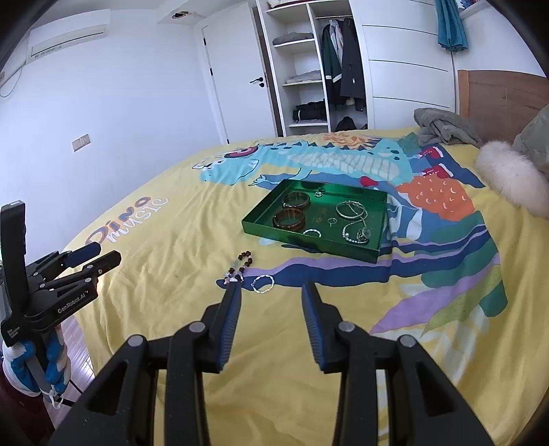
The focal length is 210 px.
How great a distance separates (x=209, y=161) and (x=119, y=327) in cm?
96.8

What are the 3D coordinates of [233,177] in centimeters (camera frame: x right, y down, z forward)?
(-14.5, -20.4, 78.4)

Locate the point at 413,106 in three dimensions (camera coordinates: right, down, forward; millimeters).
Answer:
(1042, -914, 1078)

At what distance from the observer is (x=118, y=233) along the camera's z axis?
0.62m

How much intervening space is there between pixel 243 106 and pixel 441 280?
245.2 cm

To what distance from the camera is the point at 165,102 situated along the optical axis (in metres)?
1.72

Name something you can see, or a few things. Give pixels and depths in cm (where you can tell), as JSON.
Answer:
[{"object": "bed", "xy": [280, 354], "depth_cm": 25.5}, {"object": "green tray", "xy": [292, 232]}, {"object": "small twisted silver bracelet", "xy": [263, 284]}]

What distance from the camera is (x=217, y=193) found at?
2.257 feet

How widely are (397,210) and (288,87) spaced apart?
170.1cm

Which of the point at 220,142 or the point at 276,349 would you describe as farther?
the point at 220,142

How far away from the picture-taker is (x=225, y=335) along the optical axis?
8.0 centimetres

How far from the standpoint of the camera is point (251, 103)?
200.1cm

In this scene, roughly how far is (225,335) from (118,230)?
2.587ft

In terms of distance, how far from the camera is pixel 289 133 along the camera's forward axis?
1.73 metres

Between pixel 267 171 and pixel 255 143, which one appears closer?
pixel 267 171

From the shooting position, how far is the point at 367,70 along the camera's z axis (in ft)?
3.50

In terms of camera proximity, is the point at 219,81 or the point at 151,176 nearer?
the point at 151,176

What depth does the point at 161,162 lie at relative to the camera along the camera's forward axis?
187.3cm
